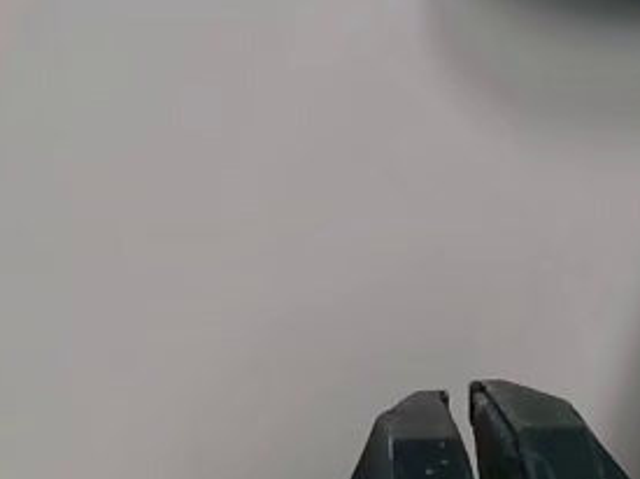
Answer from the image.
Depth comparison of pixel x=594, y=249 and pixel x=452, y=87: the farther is pixel x=452, y=87.
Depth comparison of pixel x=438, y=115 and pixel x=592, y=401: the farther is pixel x=438, y=115.
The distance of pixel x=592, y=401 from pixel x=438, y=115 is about 102 mm.
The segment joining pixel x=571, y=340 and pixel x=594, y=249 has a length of 24 mm.
